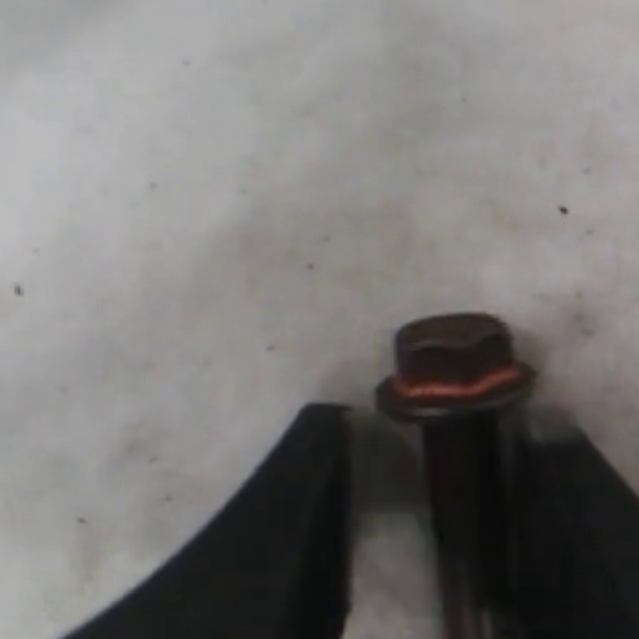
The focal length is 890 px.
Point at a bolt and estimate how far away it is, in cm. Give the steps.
Position in the image: (460, 378)
Edge pixels: (446, 637), (458, 314)
Apparent size = √((458 - 446)² + (637 - 314)²) = 323 px
True size ≈ 4.0 cm
Depth = focal length · true size / apparent size = 890 · 4.0 / 323 = 11.0 cm
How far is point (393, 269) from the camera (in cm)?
12.0
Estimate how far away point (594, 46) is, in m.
0.122
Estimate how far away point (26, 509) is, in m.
0.116
